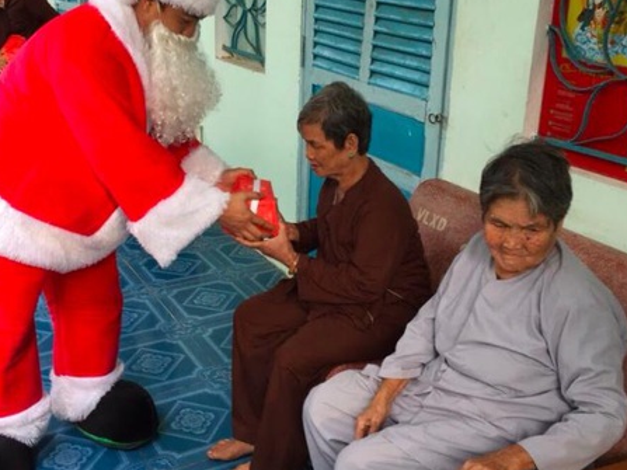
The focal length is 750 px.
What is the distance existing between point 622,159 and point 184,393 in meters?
1.79

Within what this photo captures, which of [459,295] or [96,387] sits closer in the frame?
[459,295]

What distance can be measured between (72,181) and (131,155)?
234 mm

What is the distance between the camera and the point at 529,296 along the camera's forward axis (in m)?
1.83

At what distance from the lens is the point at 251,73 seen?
4.12 meters

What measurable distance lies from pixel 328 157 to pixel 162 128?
53 cm

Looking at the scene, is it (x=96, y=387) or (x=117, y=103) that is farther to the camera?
(x=96, y=387)

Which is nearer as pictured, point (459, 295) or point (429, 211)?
point (459, 295)

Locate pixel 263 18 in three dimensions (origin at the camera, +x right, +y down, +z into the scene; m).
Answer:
(-0.28, -1.20, 4.11)

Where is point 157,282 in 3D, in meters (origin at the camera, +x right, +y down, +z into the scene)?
(-0.81, 0.25, 3.86)

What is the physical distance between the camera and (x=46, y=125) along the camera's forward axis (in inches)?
81.2

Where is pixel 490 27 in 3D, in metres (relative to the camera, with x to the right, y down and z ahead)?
(0.58, -0.68, 2.49)

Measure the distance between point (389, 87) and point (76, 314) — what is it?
1503 millimetres

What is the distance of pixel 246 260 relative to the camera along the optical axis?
418cm

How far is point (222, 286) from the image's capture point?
3838 mm

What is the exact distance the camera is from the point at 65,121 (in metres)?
2.07

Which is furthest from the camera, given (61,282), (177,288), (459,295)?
(177,288)

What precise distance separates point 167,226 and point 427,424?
33.8 inches

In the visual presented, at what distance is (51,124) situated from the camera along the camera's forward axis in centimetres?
206

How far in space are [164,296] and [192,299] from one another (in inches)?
5.8

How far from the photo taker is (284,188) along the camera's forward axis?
3990 millimetres

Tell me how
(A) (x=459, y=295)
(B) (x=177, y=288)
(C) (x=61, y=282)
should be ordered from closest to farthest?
(A) (x=459, y=295) → (C) (x=61, y=282) → (B) (x=177, y=288)

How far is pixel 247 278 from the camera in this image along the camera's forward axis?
3947 mm
